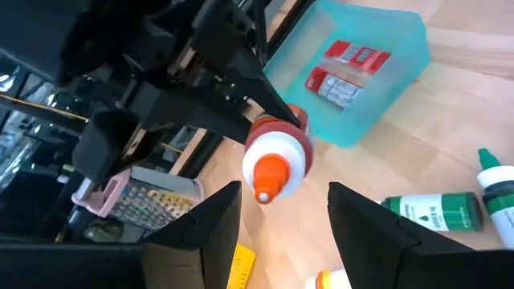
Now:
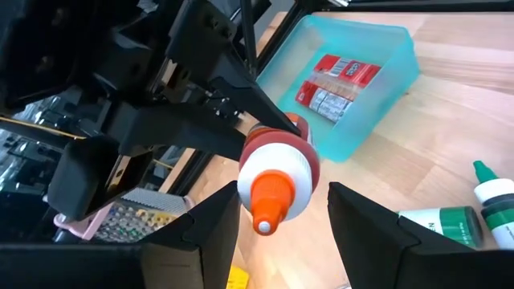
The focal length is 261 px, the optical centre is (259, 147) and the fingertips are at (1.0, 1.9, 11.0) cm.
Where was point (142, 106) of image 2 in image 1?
[163, 87]
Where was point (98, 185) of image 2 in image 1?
[117, 153]
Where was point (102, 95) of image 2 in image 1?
[128, 75]
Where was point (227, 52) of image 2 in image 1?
[242, 45]
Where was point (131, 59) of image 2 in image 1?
[159, 45]
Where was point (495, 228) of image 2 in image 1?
[495, 212]
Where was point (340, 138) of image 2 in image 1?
[347, 124]
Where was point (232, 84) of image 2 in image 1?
[244, 76]
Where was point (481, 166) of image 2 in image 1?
[485, 153]
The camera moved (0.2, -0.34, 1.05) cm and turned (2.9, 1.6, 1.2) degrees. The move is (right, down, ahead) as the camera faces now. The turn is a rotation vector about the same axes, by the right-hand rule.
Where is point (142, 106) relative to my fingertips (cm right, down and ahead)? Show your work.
Match in image 1: (163, 87)
Lens distortion: small
With the camera's turn undone = (163, 87) rotated by (-2.9, -1.6, -1.2) degrees = (155, 102)
Shift in x = 155 - 142 = 13 px
Pixels from centre = 155 - 259 = -104 px
Depth = (focal length * move right - pixels from centre * move ahead) / shift = (261 * 0.2 - (-104) * 1.05) / 13 = (52.2 - (-109.2)) / 13 = 161.4 / 13 = 12.4 cm
Right of the camera = (x - centre x) * depth / focal length = (142 - 259) * 12.4 / 261 = -5.6 cm
Down from the camera = (y - centre y) * depth / focal length = (106 - 147) * 12.4 / 261 = -1.9 cm
From the fingertips = (right, down, depth) - fingertips = (-5.6, -1.9, 12.4) - (1.0, 1.9, 11.0) = (-6.6, -3.8, 1.4) cm
Would the fingertips close on that exact spot? no
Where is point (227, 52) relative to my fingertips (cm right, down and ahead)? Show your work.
Match in image 1: (242, 45)
Lens distortion: small
With the camera's turn undone = (242, 45) rotated by (-2.9, -1.6, -1.2) degrees = (233, 60)
Shift in y = 60 - 52 = 8 px, too small to triangulate
Depth ~ 12.8 cm
Right of the camera = (x - centre x) * depth / focal length = (227 - 259) * 12.8 / 261 = -1.6 cm
Down from the camera = (y - centre y) * depth / focal length = (52 - 147) * 12.8 / 261 = -4.7 cm
From the fingertips = (right, down, depth) - fingertips = (-1.6, -4.7, 12.8) - (1.0, 1.9, 11.0) = (-2.6, -6.6, 1.8) cm
Would the fingertips close on that exact spot? no
